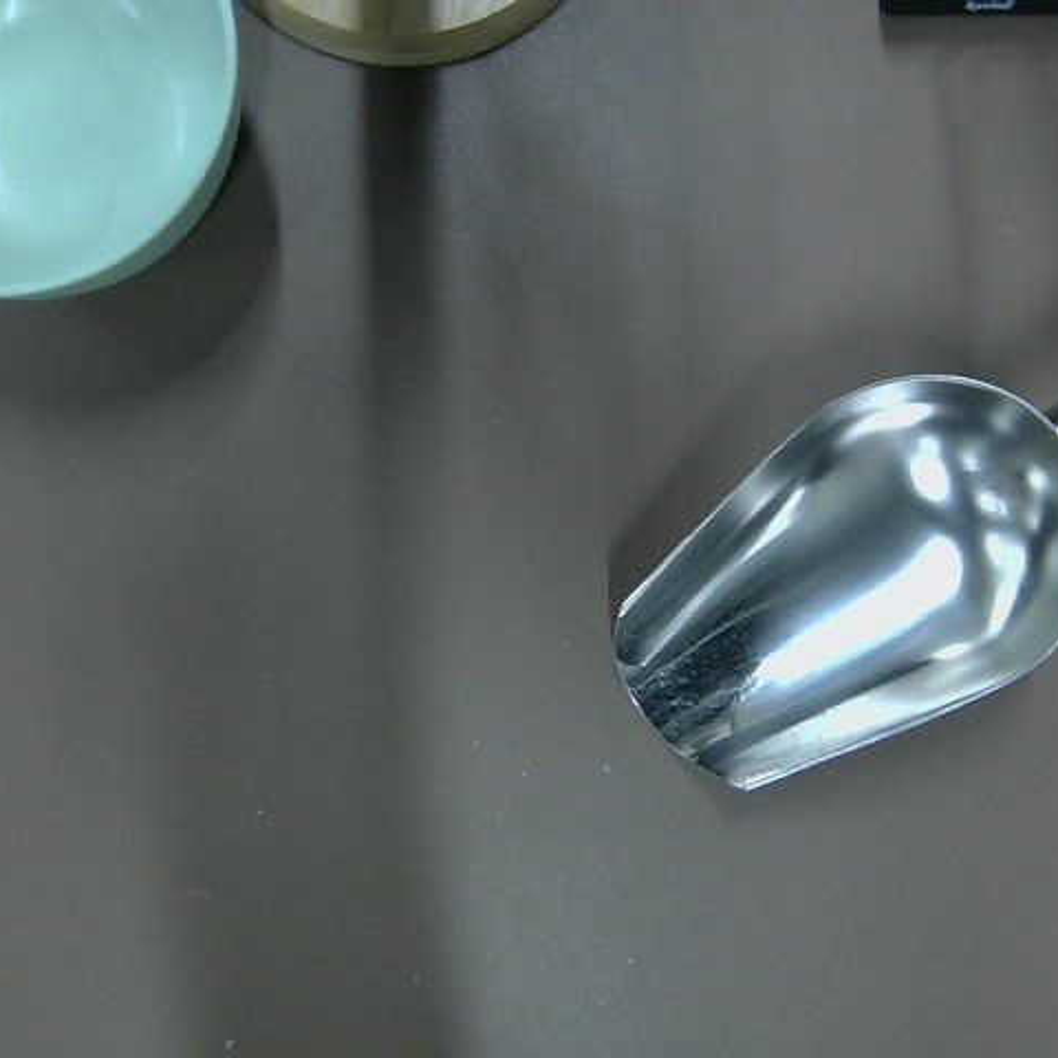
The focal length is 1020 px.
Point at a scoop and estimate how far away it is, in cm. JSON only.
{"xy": [854, 585], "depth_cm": 31.8}
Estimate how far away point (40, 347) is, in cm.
34.1
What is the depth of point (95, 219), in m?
0.335
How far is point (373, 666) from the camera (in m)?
0.337
